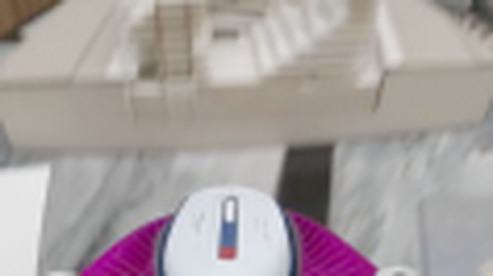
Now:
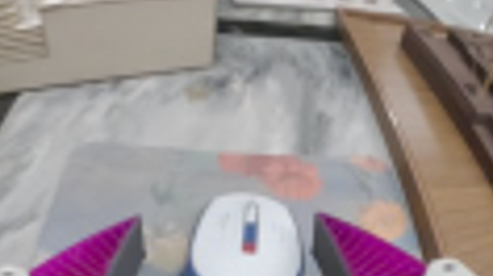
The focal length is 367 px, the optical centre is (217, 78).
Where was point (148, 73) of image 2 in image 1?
[441, 129]
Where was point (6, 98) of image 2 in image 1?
[321, 148]
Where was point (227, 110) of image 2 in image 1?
out of view
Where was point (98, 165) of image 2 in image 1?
[444, 215]
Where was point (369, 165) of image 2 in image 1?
out of view
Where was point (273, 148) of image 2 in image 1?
out of view
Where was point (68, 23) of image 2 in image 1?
[403, 82]
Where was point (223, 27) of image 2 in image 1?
hidden
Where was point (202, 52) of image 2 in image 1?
[480, 112]
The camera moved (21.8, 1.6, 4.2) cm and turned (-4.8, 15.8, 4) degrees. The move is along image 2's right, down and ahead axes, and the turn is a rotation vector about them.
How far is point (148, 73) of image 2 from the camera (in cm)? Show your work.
In image 1: (441, 129)
Lens distortion: too large to triangulate
Depth by eye ≈ 37.0 cm
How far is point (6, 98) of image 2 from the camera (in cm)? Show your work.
In image 1: (321, 148)
Lens distortion: too large to triangulate
Depth by eye ≈ 32.4 cm
